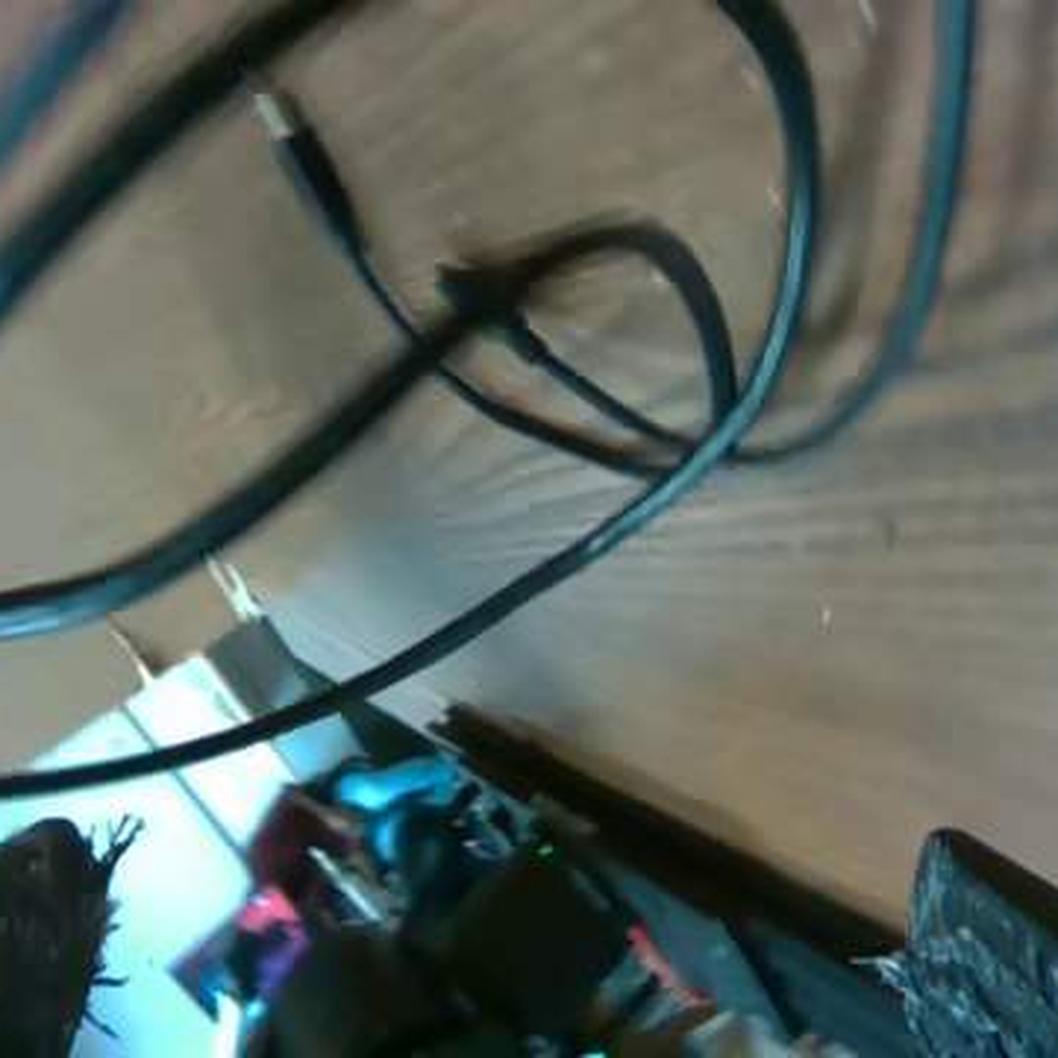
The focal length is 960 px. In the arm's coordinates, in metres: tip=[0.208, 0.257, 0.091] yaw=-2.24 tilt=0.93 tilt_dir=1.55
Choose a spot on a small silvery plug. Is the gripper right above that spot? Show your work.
Small silvery plug: pixel (286, 124)
Going straight down, the gripper lands at: (1046, 374)
Gap right in the image ≈ -0.203 m
Gap up in the image ≈ -0.047 m, ignoring height (the point only appears above the landing spot because of the viewpoint)
Image right, in the arm's axes = (cos(yaw), sin(yaw)) = (cos(-2.24), sin(-2.24)) = (-0.620, -0.784)
Image up, in the arm's axes = (-sin(yaw), cos(yaw)) = (0.784, -0.620)
Move = gap right × image right + gap up × image up = -0.203 × (-0.620, -0.784) + (-0.047) × (0.784, -0.620) = (0.089, 0.188) m
Target = tip + move = (0.208, 0.257) + (0.089, 0.188) = (0.297, 0.445) m
Distance to move = √(0.089² + 0.188²) = 0.208 m
Lined up (within 0.02 m)? 0.208 ≥ 0.02, so no
